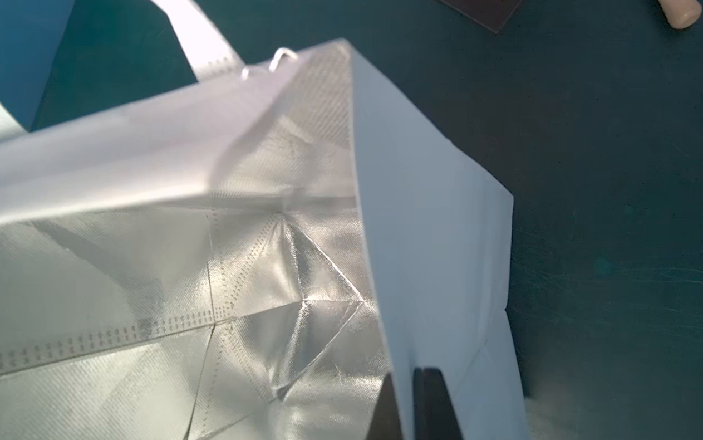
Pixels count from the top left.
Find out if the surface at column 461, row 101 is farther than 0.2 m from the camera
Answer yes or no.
yes
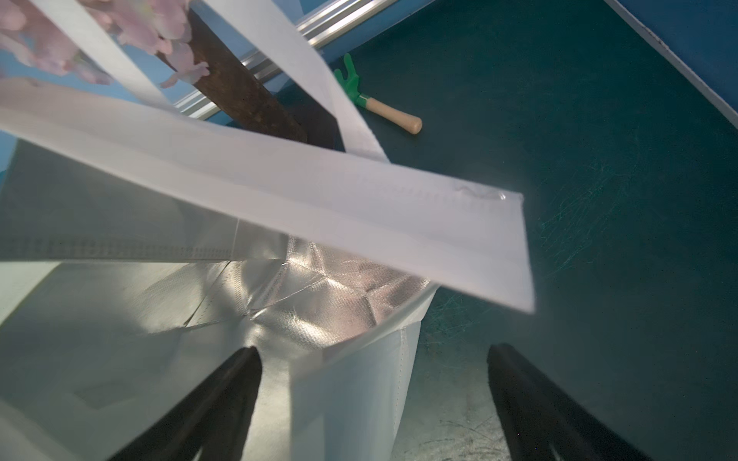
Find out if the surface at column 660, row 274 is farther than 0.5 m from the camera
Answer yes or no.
no
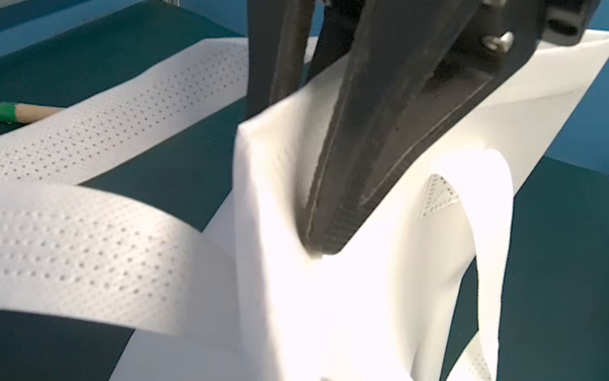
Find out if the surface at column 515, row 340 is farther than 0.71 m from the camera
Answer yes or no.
no
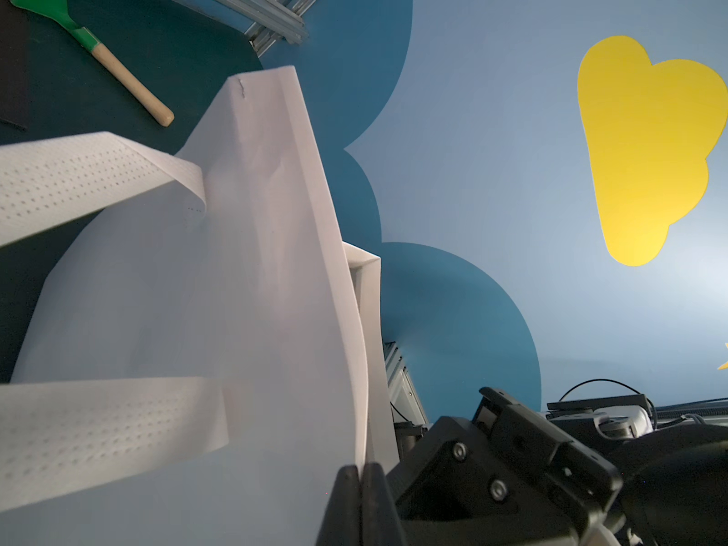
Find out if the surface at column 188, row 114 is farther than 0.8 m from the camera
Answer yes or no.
no
